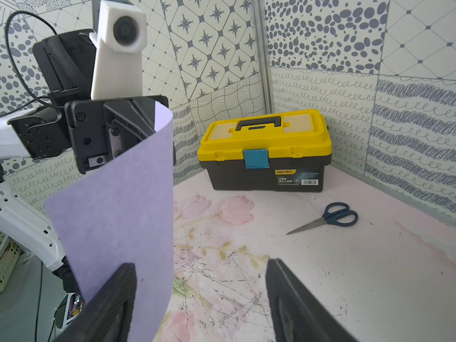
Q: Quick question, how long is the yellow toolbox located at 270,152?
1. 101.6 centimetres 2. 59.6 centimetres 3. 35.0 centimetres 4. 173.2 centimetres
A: 3.
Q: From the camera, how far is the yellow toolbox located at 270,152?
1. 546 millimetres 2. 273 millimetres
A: 1.
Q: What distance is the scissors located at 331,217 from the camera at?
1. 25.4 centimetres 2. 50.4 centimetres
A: 2.
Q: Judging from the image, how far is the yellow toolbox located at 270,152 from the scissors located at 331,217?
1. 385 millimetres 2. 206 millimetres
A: 2.
